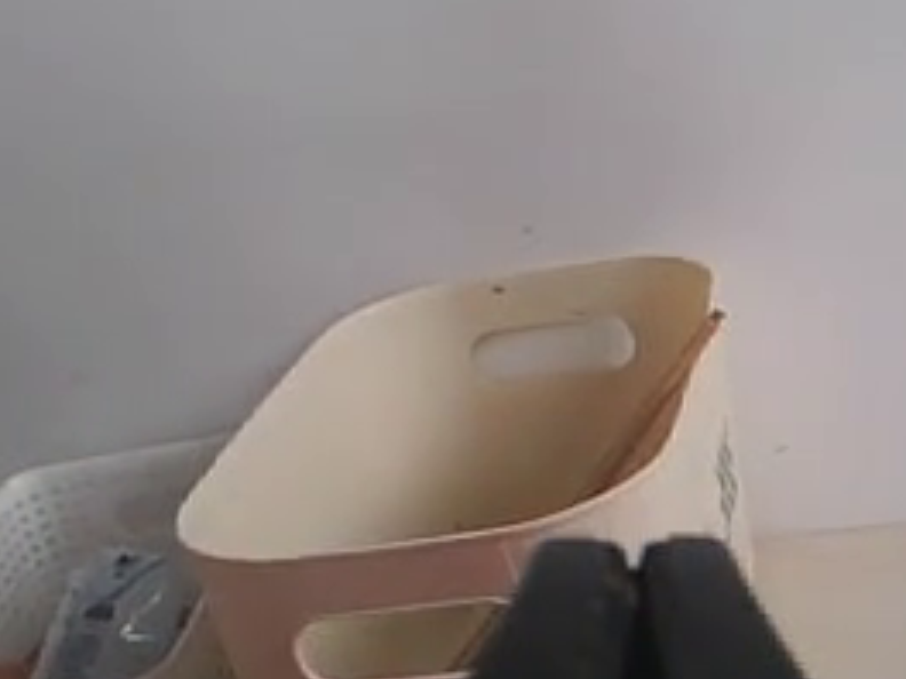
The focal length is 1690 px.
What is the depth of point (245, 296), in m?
0.789
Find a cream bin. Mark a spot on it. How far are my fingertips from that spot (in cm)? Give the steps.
Where the fingertips would meet: at (642, 665), depth ≈ 12.0 cm
Cream bin: at (461, 468), depth ≈ 77.7 cm
Forward = object depth − fingertip depth = 77.7 − 12.0 = 65.7 cm
Right of the fingertips ≈ -7.5 cm
Down from the fingertips ≈ 9.4 cm
Total distance = √(forward² + right² + down²) = √(65.7² + (-7.5)² + 9.4²) = 66.8 cm
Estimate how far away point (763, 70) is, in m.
0.703
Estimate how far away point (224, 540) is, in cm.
59.5
